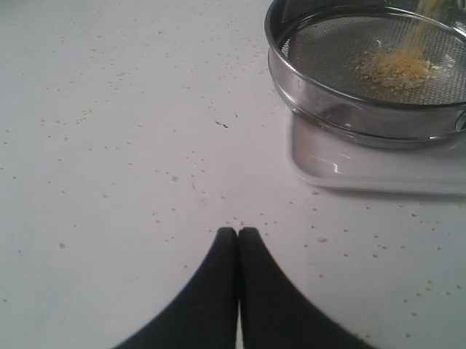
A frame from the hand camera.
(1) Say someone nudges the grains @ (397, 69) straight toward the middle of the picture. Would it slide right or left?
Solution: Left.
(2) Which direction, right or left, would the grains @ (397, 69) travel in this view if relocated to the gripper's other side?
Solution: Left.
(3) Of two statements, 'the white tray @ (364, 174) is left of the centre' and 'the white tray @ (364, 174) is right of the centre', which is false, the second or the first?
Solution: The first.
